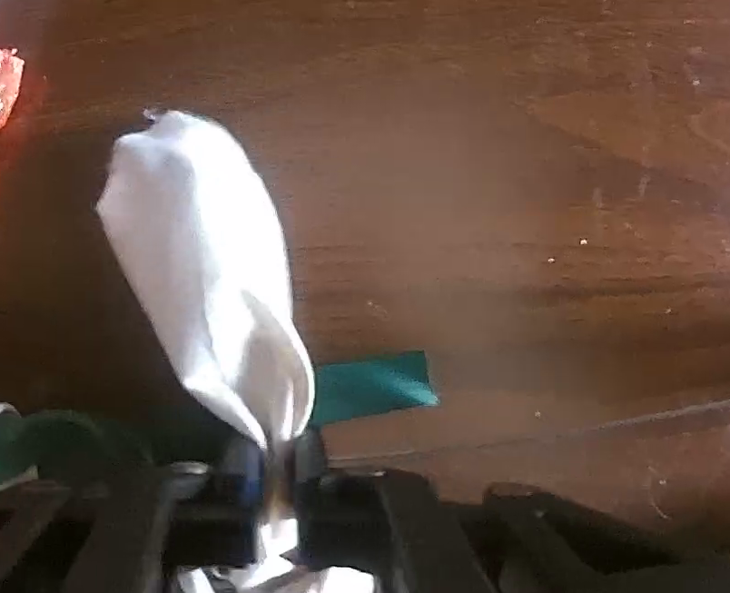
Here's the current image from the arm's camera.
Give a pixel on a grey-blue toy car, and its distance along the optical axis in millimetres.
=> grey-blue toy car not found
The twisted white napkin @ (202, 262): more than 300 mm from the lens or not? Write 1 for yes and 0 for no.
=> 0
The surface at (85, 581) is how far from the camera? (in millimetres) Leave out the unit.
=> 62
